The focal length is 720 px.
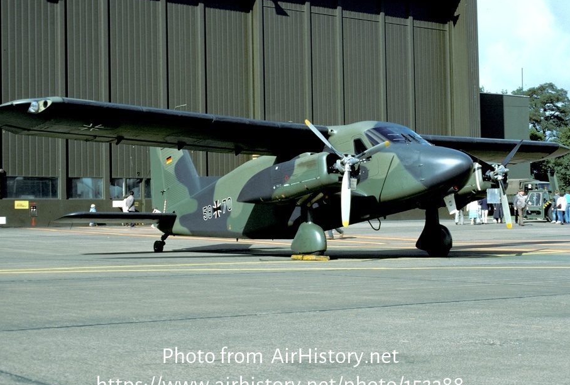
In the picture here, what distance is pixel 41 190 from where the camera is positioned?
49.1 metres

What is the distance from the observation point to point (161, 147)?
62.4 ft

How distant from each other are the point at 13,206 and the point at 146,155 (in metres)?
9.92

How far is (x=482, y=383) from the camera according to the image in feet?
14.0

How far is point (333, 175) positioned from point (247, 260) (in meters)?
2.85

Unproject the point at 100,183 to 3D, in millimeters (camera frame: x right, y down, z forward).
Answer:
(-13059, -646, 51231)

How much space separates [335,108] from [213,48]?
36.3 feet

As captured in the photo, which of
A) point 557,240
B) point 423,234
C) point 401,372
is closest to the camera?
point 401,372

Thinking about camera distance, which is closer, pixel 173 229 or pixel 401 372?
pixel 401 372

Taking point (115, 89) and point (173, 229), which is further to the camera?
point (115, 89)

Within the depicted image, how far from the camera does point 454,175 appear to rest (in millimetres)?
14508

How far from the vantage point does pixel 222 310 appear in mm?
7585

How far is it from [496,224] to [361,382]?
1611 inches

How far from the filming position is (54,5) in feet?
162

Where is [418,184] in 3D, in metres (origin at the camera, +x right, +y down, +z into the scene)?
(2.73, -0.16, 14.82)

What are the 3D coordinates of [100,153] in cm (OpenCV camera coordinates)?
(-1312, -274, 5130)

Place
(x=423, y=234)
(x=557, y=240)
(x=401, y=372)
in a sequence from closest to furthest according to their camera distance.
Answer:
1. (x=401, y=372)
2. (x=423, y=234)
3. (x=557, y=240)

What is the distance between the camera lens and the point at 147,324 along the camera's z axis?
660 centimetres

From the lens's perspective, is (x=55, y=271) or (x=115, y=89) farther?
(x=115, y=89)

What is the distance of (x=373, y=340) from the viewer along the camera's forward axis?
18.8 ft

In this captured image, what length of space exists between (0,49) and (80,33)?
5.44 meters

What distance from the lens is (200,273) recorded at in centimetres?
1255

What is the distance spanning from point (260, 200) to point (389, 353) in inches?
463
